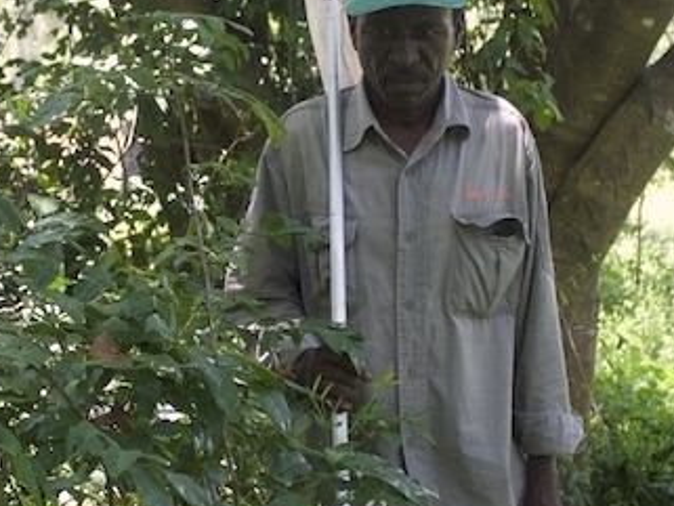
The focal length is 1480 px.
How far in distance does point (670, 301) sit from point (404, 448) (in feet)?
20.5

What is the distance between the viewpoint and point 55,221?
215 centimetres

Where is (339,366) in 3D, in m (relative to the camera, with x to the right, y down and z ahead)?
(0.00, 0.21, 2.71)

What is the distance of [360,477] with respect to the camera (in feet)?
6.54

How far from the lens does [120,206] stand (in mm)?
4353

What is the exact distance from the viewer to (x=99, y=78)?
6.91 ft

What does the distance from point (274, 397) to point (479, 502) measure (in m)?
1.04

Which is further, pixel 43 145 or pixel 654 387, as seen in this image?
pixel 654 387

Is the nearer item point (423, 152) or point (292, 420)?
point (292, 420)

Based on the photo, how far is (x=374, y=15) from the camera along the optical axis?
2.82 metres

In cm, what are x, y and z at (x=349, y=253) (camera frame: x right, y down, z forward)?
(2, 0, 286)

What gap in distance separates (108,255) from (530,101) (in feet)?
8.20

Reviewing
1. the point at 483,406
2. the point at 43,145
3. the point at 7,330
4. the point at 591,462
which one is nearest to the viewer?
the point at 7,330

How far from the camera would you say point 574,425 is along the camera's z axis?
9.58 ft

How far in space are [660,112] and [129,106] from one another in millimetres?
3045

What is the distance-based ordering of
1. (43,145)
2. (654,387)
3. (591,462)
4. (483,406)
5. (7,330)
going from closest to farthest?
(7,330), (483,406), (43,145), (591,462), (654,387)

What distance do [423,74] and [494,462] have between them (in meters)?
0.75

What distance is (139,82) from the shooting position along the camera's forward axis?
2130mm

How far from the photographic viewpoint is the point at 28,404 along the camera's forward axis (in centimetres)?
181

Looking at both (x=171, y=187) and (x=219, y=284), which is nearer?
(x=219, y=284)

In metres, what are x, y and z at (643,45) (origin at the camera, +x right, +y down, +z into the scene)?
(0.98, -0.66, 4.85)

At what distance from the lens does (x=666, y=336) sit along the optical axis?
28.4 feet

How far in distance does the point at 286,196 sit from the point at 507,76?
1.51m
